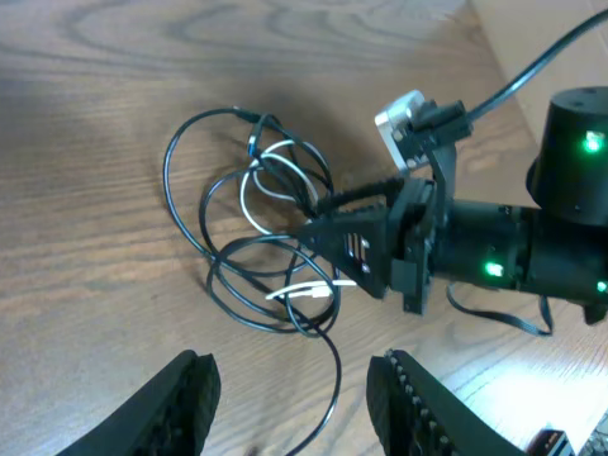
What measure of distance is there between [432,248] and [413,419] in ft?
0.674

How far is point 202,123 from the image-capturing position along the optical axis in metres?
0.425

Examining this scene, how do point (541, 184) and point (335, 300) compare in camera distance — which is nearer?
point (541, 184)

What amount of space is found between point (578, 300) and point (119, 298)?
0.329m

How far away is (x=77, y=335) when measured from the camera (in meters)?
0.309

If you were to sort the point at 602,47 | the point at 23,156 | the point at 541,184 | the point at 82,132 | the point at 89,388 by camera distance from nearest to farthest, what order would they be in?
the point at 541,184, the point at 89,388, the point at 23,156, the point at 82,132, the point at 602,47

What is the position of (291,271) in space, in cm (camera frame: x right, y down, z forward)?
(-1.3, 4.5, 42.7)

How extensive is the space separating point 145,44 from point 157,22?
3.7cm

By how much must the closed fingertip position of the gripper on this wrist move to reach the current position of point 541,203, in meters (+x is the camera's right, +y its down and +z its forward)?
(0.138, -0.048, 0.142)

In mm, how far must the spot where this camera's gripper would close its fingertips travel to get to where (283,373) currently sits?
317

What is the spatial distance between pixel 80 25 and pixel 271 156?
0.719 feet

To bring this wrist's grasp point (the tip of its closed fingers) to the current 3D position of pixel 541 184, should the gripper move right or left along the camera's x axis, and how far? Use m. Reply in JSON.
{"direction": "right", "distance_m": 0.137}

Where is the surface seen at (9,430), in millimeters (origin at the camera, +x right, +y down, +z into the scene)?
(-200, 137, 271)

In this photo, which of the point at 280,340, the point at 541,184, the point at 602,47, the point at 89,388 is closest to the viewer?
the point at 541,184

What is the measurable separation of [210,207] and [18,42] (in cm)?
21.6

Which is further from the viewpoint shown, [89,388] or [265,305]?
[265,305]

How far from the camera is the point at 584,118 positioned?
20.4 centimetres

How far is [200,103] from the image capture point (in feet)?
1.414

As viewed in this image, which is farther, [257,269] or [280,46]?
[280,46]

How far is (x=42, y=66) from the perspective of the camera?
352 millimetres

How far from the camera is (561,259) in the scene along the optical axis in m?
0.246

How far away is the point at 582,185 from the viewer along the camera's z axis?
0.710ft

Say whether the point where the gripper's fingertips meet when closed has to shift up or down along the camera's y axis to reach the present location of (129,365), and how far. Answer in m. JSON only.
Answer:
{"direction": "down", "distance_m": 0.076}

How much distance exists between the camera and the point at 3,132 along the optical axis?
321mm

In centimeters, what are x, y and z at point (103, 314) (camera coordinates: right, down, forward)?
(-16.0, 6.9, 32.3)

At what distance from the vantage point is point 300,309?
1.392 feet

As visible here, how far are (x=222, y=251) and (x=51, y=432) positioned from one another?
191 millimetres
